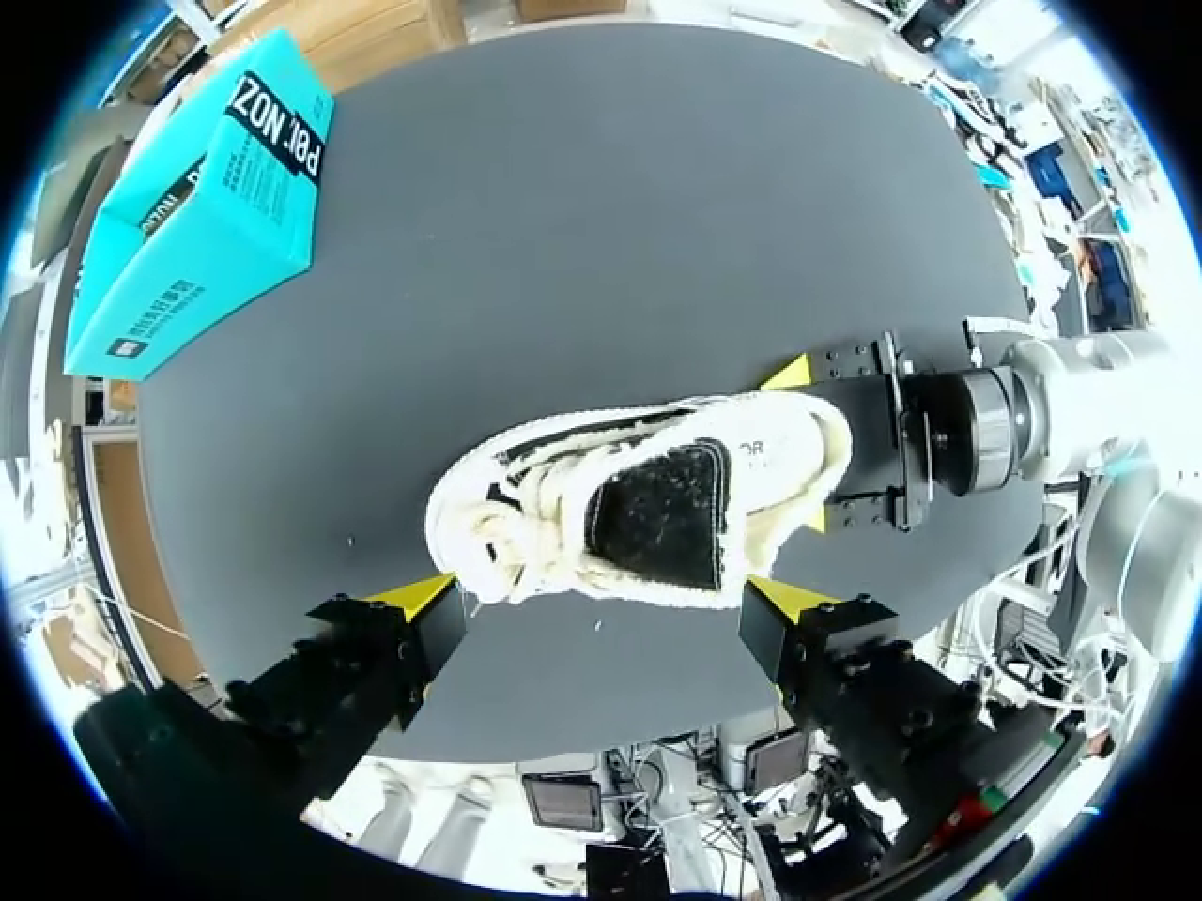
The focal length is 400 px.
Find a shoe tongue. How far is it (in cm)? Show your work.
Pixel: (658, 517)
Opposite edges: (650, 578), (661, 456)
Apparent span = √((661 − 650)² + (578 − 456)²) = 122 px
Actual span ≈ 5.1 cm
Depth = focal length × actual span / apparent span = 400 × 5.1 / 122 = 16.7 cm
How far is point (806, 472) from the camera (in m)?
0.226
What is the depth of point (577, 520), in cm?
16.6
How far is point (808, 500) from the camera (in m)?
0.214
